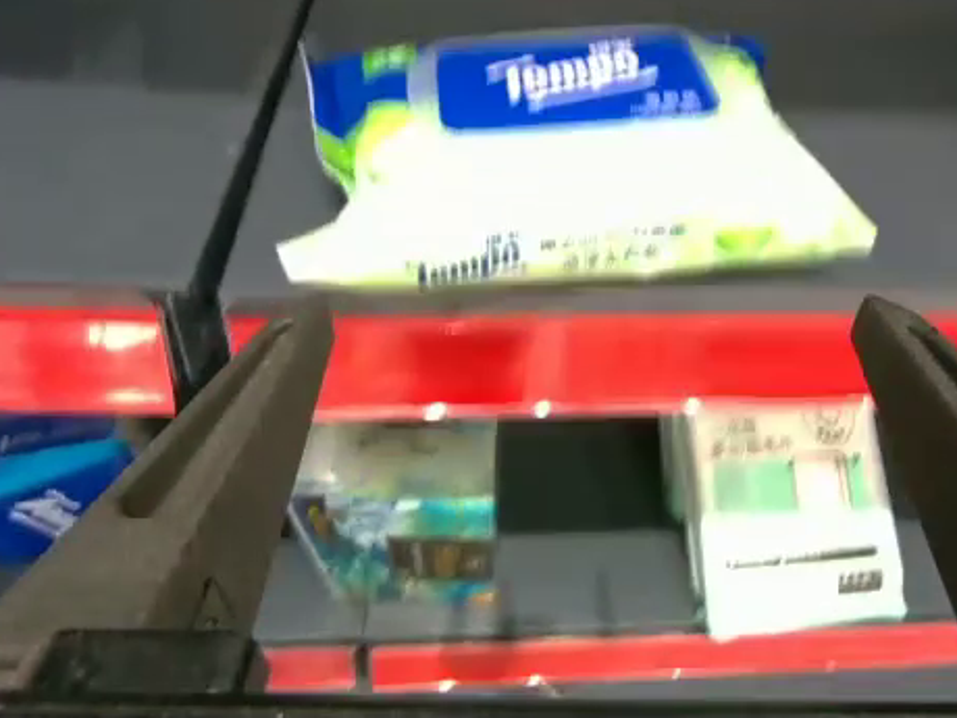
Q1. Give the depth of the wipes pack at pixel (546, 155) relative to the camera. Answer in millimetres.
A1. 232 millimetres

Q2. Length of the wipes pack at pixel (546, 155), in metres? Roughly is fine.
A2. 0.17 metres

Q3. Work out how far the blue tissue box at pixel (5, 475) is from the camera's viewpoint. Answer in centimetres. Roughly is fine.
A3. 49 centimetres

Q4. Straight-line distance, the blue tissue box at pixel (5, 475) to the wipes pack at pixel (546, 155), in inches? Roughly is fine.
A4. 19 inches

